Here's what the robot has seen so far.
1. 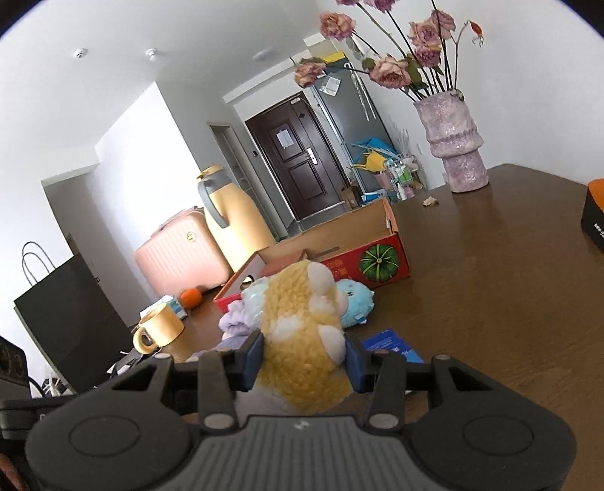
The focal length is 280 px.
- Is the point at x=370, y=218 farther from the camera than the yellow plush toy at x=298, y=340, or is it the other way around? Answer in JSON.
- {"estimate": "point at x=370, y=218"}
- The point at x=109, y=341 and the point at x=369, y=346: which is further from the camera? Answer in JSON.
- {"estimate": "point at x=109, y=341"}
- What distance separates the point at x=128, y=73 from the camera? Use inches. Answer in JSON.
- {"estimate_in": 72.9}
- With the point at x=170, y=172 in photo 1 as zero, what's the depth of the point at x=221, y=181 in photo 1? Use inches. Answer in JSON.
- {"estimate_in": -84.5}
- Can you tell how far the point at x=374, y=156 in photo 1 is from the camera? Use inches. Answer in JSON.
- {"estimate_in": 100.1}
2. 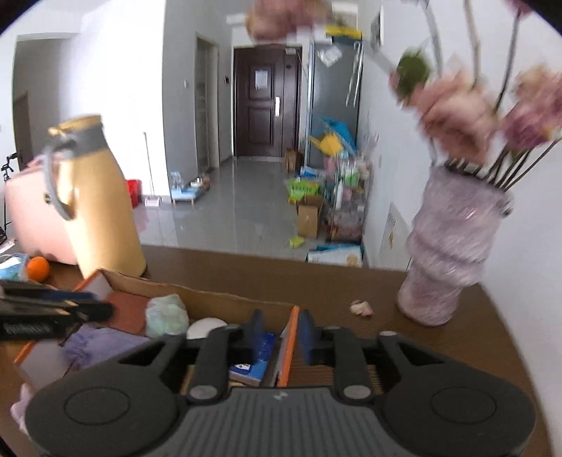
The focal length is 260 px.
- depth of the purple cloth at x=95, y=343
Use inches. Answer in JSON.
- {"estimate_in": 10.5}
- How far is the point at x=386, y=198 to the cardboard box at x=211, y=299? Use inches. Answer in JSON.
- {"estimate_in": 52.2}
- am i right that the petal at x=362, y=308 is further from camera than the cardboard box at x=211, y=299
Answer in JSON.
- {"estimate": true}
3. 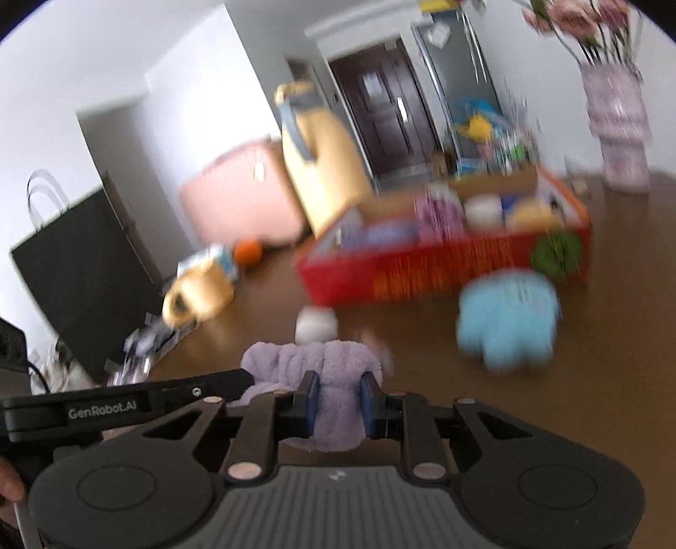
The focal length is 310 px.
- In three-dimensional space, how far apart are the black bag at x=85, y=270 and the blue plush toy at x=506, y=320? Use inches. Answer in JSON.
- {"estimate_in": 26.4}
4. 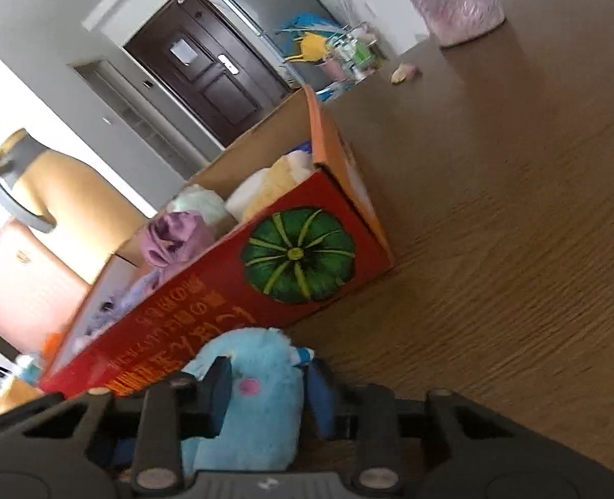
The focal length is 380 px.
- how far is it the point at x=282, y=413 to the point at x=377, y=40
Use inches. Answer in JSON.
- {"estimate_in": 77.6}
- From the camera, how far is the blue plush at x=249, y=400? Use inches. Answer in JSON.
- {"estimate_in": 5.0}
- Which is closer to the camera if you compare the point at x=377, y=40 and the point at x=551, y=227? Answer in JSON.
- {"estimate": "point at x=551, y=227"}
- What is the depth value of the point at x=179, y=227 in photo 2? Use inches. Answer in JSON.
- {"estimate_in": 90.6}
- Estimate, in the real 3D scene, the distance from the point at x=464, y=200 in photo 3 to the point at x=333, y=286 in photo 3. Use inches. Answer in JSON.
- {"estimate_in": 10.6}
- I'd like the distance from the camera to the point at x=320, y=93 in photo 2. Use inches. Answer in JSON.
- {"estimate_in": 92.9}
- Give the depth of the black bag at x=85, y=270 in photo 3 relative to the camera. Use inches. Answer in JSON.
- {"estimate_in": 18.1}
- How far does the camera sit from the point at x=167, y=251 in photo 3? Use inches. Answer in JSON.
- {"estimate_in": 152.2}
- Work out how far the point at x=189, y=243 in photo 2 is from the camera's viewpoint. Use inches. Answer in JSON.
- {"estimate_in": 81.8}
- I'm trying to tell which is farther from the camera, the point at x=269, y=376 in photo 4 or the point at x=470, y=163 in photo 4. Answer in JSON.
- {"estimate": "point at x=470, y=163 in photo 4"}
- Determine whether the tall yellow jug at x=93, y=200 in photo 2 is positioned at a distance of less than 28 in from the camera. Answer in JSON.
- {"estimate": true}
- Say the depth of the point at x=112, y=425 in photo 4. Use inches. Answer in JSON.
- {"estimate_in": 2.9}
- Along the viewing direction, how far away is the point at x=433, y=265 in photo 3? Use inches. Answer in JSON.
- {"estimate_in": 11.8}
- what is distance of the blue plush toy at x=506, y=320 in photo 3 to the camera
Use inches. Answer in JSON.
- {"estimate_in": 8.5}
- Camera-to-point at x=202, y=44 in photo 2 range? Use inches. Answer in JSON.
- {"estimate_in": 102.9}
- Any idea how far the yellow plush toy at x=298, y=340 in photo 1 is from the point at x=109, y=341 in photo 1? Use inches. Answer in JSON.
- {"estimate_in": 29.0}
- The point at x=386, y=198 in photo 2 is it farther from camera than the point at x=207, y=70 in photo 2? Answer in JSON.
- {"estimate": false}
